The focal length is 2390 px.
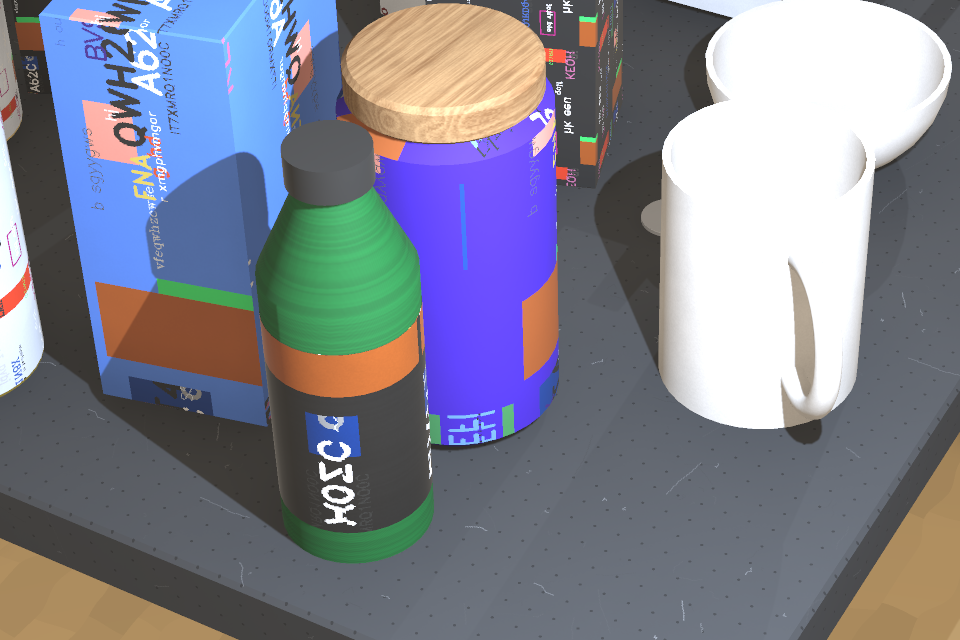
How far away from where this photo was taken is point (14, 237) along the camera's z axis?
897mm

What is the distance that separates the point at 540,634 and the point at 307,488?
0.313ft

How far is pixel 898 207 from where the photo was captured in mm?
1006

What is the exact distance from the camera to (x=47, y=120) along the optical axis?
1078 mm

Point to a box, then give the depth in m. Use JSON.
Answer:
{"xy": [183, 179], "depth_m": 0.844}

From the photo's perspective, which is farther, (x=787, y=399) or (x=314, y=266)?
(x=787, y=399)

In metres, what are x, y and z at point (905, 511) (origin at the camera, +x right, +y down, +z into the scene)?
(0.160, 0.072, 0.897)

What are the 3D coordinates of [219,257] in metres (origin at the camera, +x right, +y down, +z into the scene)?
(-0.094, -0.023, 0.861)

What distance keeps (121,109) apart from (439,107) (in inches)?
4.57

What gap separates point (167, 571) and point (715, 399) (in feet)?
0.70

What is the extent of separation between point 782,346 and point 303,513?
7.29 inches

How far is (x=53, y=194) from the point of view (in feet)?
3.39

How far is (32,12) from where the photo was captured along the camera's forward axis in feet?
3.50

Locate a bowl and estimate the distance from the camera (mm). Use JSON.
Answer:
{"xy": [837, 65], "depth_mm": 1062}

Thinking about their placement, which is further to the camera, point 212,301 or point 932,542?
point 932,542

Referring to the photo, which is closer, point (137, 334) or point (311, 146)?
point (311, 146)

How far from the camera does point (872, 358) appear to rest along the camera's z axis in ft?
3.05

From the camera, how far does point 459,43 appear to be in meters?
0.83

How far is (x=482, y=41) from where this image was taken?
83.2 centimetres
